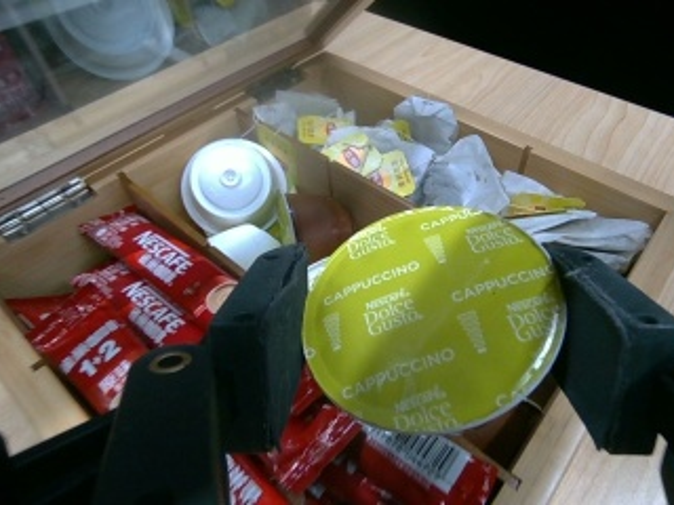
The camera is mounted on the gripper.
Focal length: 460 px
1. Depth of the spot at pixel (344, 272) from the viewer? (Unit: centimeters)
About 9.0 cm
2. dist the spot at pixel (78, 152) to the green Dolce Gusto cappuccino capsule at (432, 316)? (Unit: centimeters)
About 19.1 cm
3. Find the depth of the green Dolce Gusto cappuccino capsule at (432, 316). (Unit: centimeters)
About 7.7 cm
4. Estimate how far from the lens the spot at pixel (38, 177) is. (Unit: centimeters)
About 20.1 cm
5. Depth comparison between the spot at pixel (432, 299) and the spot at pixel (338, 148): which is farther?
The spot at pixel (338, 148)
